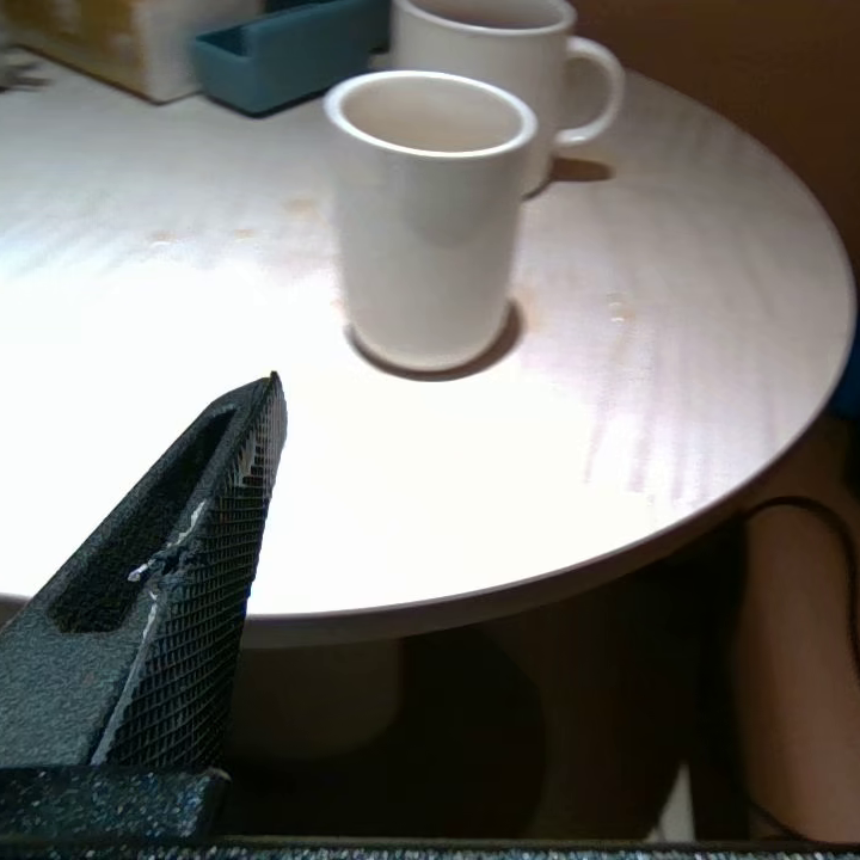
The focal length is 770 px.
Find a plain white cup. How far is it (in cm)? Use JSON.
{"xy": [404, 240], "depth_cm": 26.9}
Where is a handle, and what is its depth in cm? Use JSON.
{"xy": [584, 49], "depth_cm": 41.6}
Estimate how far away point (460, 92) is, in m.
0.297
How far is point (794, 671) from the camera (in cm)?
61.5
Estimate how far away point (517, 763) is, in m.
0.890
